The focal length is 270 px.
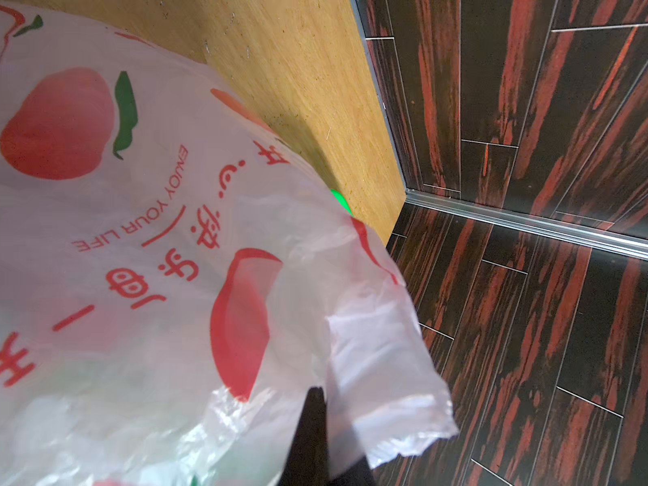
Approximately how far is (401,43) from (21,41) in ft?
1.648

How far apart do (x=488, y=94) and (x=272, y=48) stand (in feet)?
1.244

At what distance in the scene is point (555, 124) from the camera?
0.471m

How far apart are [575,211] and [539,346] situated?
0.310 meters

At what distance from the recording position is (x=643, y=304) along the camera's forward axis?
610 millimetres

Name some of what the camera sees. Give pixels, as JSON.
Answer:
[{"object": "loose handle strip", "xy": [385, 379]}]

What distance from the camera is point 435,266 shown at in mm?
814

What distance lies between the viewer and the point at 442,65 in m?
0.476

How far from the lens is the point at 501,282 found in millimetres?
732

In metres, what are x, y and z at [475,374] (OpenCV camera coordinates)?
(0.379, 0.309, 0.679)

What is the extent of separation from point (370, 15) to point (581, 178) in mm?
502

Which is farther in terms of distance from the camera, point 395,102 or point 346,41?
point 395,102

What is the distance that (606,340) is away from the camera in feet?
2.002

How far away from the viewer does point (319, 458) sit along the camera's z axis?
6.4 cm

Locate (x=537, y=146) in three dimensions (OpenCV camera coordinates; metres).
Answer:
(0.408, -0.173, 0.526)

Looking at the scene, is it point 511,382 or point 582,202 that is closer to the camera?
point 582,202

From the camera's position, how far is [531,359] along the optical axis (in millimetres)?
649

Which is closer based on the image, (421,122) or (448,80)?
(448,80)
